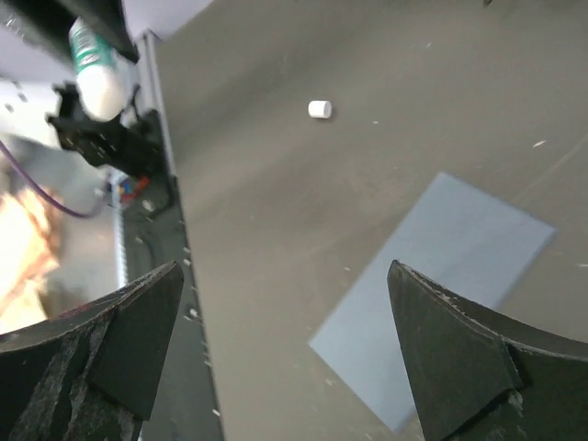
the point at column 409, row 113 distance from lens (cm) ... 39.2
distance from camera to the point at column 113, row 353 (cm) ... 9.1
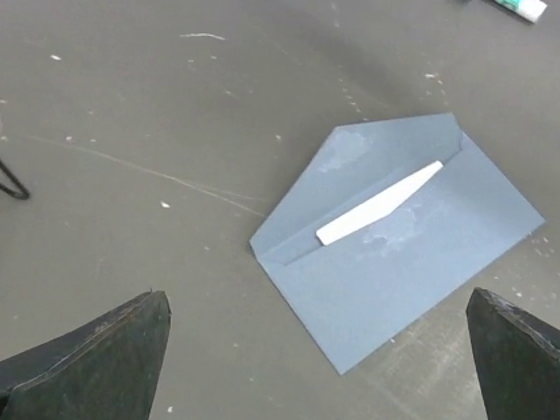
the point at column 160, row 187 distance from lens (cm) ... 44.0
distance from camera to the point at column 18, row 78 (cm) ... 48.7
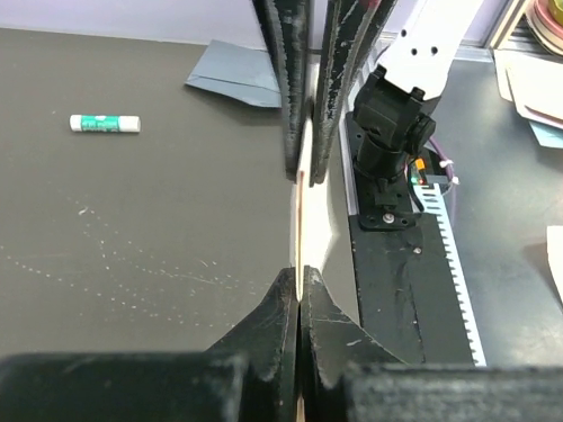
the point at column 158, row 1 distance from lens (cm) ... 70.3
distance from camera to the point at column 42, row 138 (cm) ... 56.3
